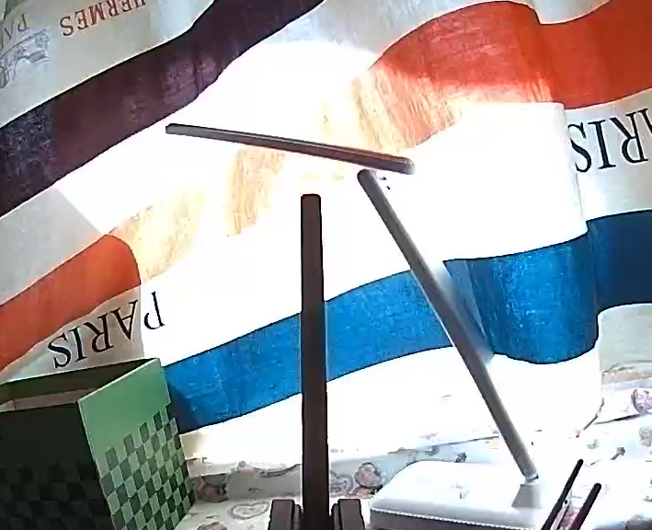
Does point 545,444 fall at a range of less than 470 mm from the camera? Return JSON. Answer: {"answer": true}
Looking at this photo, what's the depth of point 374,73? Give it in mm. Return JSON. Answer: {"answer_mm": 367}
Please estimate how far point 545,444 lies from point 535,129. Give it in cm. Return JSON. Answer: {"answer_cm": 18.6}
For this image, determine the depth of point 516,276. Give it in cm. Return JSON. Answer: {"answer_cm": 30.1}
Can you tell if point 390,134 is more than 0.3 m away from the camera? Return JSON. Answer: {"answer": true}
